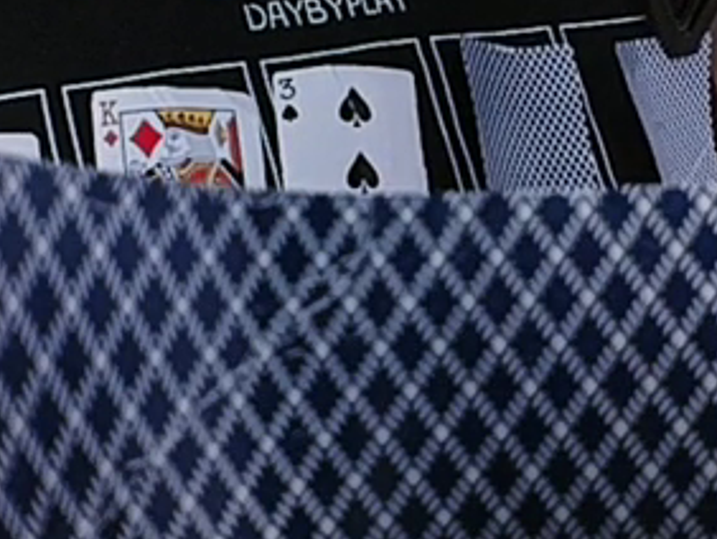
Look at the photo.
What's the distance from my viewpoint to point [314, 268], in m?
Somewhere near 0.054 m.
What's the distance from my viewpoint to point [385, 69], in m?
Somewhere near 0.331 m.
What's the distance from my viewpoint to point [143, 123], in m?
Somewhere near 0.287 m.
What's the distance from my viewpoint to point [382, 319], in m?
Somewhere near 0.055 m.
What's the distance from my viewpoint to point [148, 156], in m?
Somewhere near 0.286 m.
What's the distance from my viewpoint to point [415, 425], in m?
Somewhere near 0.055 m.
